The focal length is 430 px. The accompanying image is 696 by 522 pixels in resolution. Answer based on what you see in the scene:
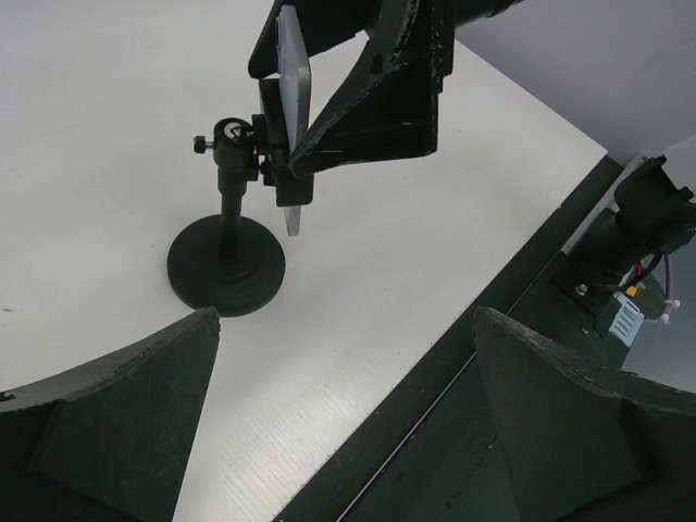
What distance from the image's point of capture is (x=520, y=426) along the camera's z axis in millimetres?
110

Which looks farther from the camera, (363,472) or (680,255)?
(680,255)

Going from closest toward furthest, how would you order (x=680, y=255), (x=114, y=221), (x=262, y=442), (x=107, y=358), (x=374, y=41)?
(x=107, y=358) → (x=374, y=41) → (x=262, y=442) → (x=114, y=221) → (x=680, y=255)

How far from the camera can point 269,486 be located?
0.330 m

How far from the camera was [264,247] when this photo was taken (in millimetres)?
429

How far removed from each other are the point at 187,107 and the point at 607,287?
56.3cm

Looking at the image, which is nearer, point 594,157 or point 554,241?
point 554,241

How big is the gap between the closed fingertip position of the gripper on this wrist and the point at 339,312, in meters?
0.277

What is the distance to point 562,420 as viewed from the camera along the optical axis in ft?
0.286

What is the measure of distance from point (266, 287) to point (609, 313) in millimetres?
407

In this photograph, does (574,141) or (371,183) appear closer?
(371,183)

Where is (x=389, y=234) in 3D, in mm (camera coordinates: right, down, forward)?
(45, -39, 496)

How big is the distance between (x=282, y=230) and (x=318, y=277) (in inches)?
2.67

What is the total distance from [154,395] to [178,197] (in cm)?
38.6

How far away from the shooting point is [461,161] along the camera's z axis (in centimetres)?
60.2

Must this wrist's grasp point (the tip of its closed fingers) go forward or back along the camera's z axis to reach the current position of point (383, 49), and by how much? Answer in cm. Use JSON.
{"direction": "forward", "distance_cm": 3.4}

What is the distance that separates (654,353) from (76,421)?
1.958 feet

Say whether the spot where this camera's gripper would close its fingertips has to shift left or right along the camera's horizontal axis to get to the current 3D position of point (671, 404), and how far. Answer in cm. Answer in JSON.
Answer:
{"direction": "right", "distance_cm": 5.3}

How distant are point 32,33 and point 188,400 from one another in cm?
62.0

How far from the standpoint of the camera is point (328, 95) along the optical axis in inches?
23.83

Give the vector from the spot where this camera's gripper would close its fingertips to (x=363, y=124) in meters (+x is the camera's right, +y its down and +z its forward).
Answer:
(0.008, -0.089, 0.064)

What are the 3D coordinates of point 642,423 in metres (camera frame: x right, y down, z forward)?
(0.044, 0.023, 0.063)

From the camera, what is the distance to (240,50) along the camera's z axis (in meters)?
0.605

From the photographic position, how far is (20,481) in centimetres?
6.2

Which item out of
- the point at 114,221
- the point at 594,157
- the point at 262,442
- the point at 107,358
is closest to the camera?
the point at 107,358

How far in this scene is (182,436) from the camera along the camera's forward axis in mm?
117

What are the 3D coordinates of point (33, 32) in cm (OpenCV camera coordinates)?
(-39.1, -29.0, 52.1)
